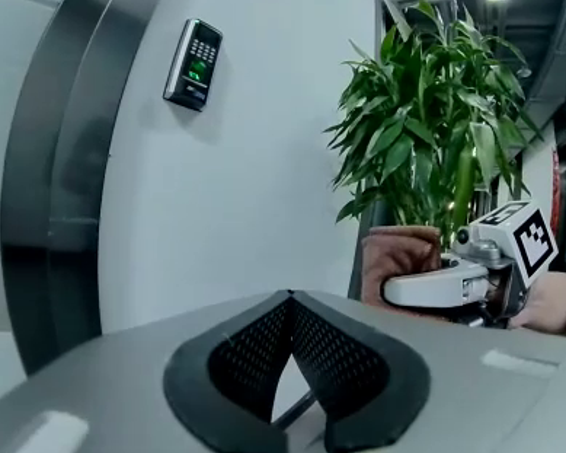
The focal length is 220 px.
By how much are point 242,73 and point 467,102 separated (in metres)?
0.532

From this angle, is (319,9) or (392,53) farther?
(319,9)

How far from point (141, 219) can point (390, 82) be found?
72.5 cm

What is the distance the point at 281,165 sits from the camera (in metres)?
0.618

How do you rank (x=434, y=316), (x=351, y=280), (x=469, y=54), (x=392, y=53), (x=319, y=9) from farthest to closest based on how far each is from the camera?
(x=351, y=280) > (x=319, y=9) > (x=392, y=53) > (x=469, y=54) > (x=434, y=316)

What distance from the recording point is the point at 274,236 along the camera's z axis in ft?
2.134

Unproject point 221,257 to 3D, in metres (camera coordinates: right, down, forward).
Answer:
(-0.147, 0.076, 0.529)

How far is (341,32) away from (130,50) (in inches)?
35.33

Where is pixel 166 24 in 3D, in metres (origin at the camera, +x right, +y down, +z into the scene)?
(-0.246, -0.398, 0.301)

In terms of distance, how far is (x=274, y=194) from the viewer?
2.028 ft

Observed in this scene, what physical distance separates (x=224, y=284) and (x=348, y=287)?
0.783 m

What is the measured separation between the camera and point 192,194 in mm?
445

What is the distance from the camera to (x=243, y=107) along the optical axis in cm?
48.5

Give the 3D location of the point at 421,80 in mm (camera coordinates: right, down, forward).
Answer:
(369, -373, 437)

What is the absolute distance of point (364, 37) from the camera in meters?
0.888

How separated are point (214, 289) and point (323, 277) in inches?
20.28

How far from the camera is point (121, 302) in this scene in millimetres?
371

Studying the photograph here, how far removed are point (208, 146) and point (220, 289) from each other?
0.344 meters

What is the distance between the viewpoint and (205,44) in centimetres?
34.4

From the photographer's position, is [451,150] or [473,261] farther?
[451,150]

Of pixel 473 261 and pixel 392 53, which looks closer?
pixel 473 261

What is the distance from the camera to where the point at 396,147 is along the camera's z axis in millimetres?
446

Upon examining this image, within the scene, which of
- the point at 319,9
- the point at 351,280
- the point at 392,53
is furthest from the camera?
the point at 351,280
